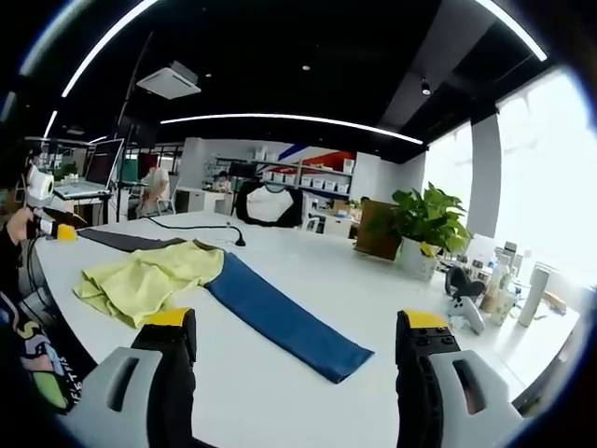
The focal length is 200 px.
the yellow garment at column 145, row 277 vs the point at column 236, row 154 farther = point at column 236, row 154
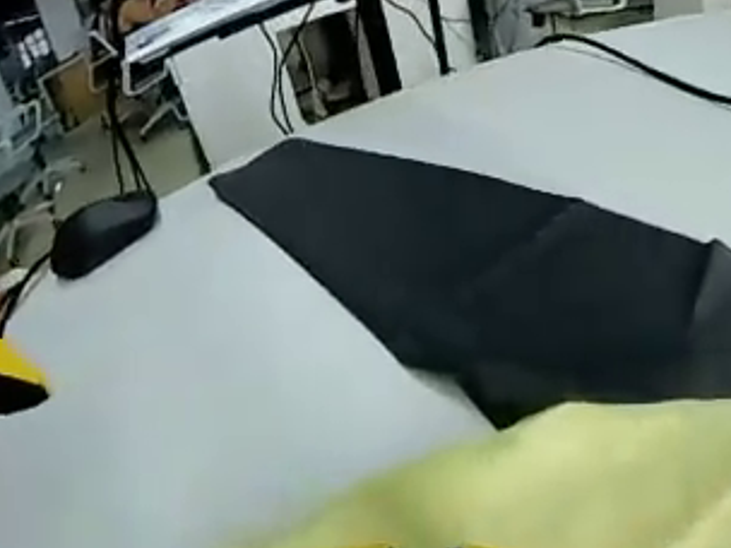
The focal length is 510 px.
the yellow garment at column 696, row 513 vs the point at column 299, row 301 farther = point at column 299, row 301
